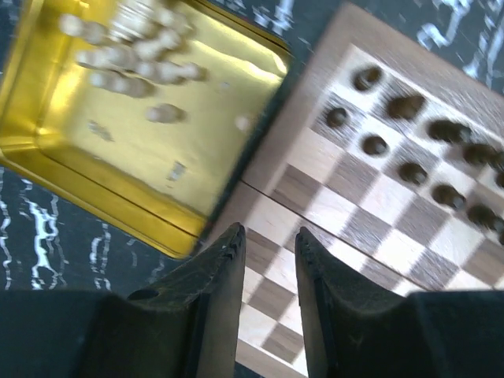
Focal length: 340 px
**Please find the distance between the gold tray seen at (65,157) and the gripper's fingertips.**
227 mm

